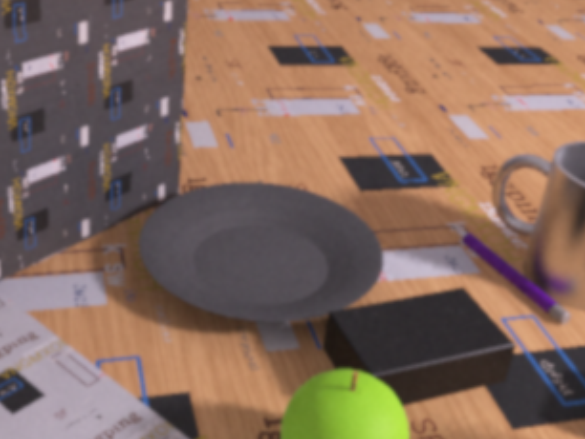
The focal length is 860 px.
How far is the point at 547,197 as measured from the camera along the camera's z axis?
562 millimetres

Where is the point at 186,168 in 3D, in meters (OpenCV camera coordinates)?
(-0.084, -0.040, 0.673)

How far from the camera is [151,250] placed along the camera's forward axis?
1.791 ft

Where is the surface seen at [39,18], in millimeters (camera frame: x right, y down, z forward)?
(-140, -112, 470)

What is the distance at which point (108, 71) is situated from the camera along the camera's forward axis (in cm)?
52.8

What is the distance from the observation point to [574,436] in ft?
1.543

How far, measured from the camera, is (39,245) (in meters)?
0.545

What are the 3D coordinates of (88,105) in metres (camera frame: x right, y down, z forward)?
(-0.126, -0.071, 0.527)

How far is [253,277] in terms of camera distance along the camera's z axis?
555 mm

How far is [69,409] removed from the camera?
450 mm

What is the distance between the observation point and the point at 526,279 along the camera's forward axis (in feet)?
1.889

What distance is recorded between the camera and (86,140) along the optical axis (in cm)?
53.9
